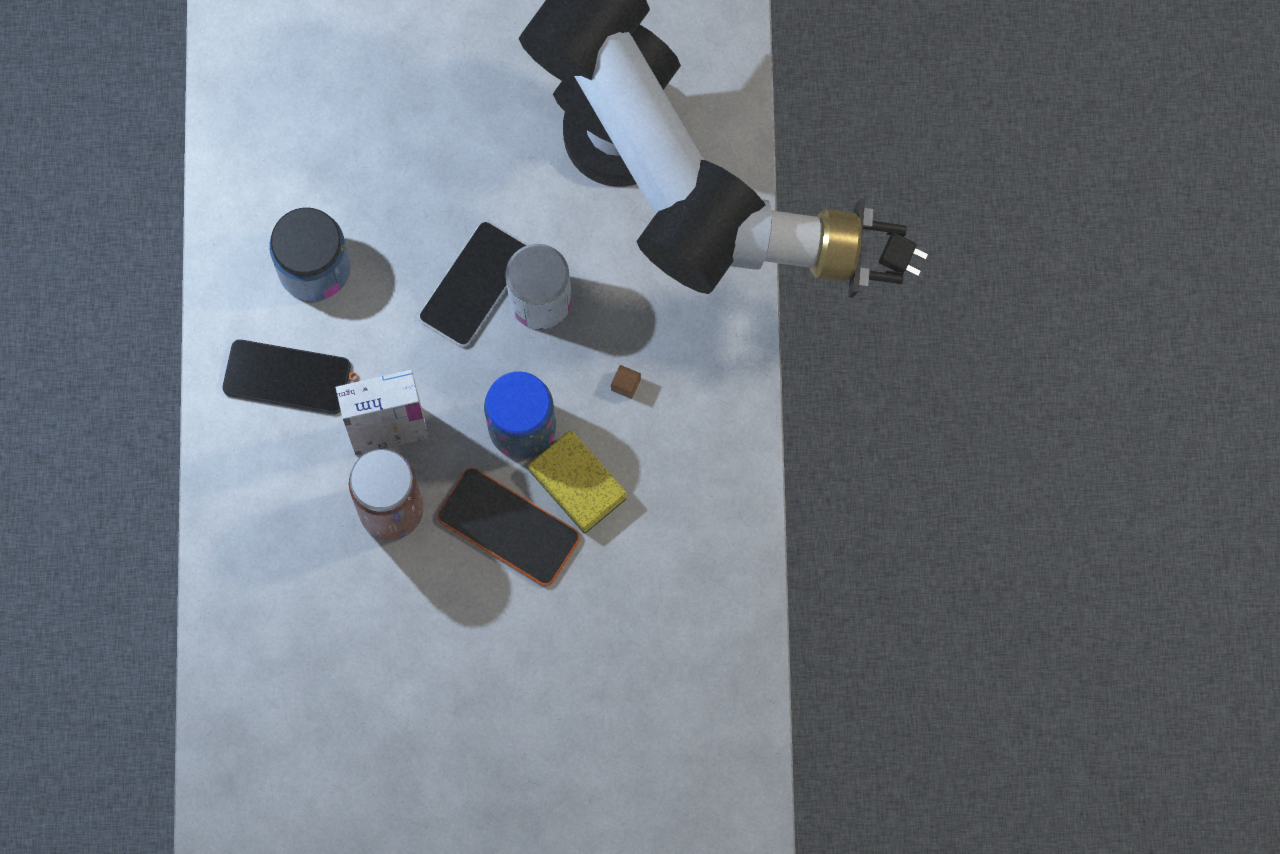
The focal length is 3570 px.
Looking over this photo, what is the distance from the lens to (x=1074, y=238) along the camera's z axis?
4989 mm

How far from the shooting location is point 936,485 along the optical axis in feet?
16.08

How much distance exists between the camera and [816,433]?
4921mm

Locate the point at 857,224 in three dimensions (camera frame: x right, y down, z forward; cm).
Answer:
(24.3, -22.7, 400.0)

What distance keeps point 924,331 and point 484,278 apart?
91.1cm

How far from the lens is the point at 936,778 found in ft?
15.74

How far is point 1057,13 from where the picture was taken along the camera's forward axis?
5.08m

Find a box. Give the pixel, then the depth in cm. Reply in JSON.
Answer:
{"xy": [382, 412], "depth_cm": 406.2}

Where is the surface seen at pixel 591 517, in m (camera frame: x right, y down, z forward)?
(-0.056, 0.105, 4.160)

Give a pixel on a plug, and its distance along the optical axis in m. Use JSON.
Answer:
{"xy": [900, 254], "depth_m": 4.030}

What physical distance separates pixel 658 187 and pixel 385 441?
0.47 meters

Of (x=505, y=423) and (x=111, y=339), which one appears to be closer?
(x=505, y=423)

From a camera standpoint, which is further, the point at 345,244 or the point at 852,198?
the point at 852,198

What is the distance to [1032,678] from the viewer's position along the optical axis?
15.847 ft

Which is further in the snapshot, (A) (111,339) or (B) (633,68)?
(A) (111,339)

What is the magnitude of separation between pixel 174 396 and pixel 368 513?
3.130ft

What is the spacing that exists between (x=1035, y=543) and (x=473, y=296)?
1018 millimetres

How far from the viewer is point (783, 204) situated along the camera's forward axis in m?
5.01

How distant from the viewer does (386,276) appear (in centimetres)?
426.7
